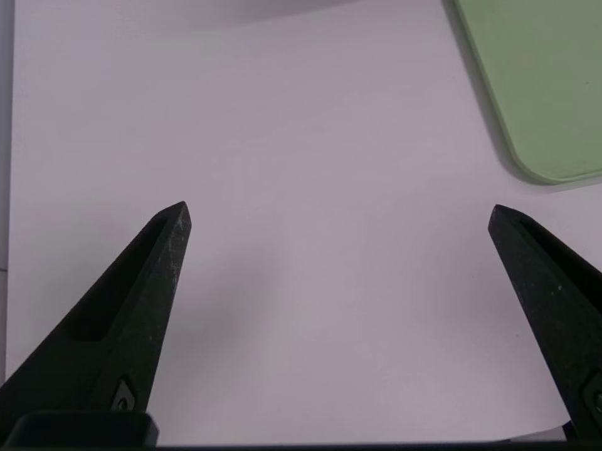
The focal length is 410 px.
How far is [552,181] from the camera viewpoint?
1.017 ft

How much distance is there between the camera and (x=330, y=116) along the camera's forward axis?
1.149ft

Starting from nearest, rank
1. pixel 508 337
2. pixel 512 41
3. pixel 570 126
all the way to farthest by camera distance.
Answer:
pixel 508 337
pixel 570 126
pixel 512 41

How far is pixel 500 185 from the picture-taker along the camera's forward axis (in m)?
0.318

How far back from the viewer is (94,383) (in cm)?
6.7

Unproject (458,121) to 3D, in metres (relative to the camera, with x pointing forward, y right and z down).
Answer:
(0.337, 0.133, -0.087)

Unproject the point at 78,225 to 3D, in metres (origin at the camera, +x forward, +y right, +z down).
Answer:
(0.345, -0.188, 0.000)

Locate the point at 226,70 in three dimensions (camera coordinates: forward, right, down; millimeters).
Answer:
(375, -68, -143)

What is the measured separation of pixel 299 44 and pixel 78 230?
0.255 metres

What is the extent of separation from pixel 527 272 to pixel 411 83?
289 millimetres

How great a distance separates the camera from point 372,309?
0.986ft

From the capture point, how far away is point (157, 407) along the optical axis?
296 millimetres

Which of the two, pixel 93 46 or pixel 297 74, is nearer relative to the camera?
pixel 297 74

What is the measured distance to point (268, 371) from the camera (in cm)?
29.5

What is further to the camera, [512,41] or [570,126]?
[512,41]

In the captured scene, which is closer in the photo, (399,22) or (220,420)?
(220,420)

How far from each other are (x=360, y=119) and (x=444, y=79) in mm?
83

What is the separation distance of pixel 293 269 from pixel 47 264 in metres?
0.205

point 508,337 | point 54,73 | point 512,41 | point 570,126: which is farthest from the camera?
point 54,73

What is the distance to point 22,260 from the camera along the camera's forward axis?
34.1 centimetres

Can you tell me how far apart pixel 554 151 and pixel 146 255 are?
33.5 cm

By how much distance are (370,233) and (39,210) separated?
0.930ft

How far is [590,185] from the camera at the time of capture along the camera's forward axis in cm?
31.0
